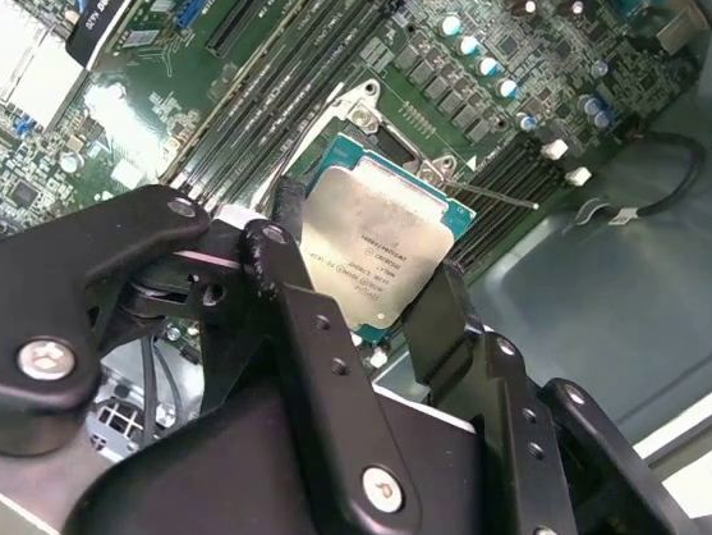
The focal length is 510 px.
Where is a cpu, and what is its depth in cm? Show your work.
Position in the image: (376, 241)
Edges: (305, 192), (427, 281)
Span in the image = sqrt((427 - 305)**2 + (281 - 192)**2) = 151 px
Real span ~ 4.4 cm
Depth = focal length * real span / span in the image = 510 * 4.4 / 151 = 14.9 cm
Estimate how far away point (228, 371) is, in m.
0.099
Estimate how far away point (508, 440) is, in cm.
8.4
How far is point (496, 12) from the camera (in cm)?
23.6
